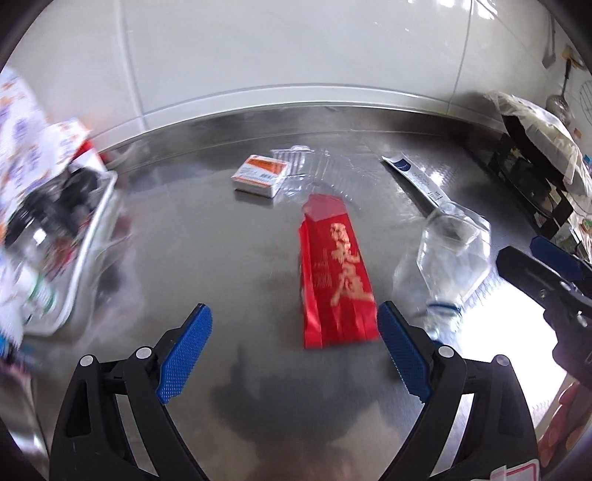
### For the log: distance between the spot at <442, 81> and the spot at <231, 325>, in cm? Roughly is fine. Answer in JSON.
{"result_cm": 52}

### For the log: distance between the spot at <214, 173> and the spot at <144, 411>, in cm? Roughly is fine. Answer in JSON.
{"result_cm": 27}

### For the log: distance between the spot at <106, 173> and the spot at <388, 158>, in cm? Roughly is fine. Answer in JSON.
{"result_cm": 41}

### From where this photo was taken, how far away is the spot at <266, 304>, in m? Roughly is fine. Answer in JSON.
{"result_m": 0.16}

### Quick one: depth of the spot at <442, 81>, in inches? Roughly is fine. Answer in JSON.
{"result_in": 11}

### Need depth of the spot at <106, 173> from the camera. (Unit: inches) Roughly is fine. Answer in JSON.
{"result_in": 9}

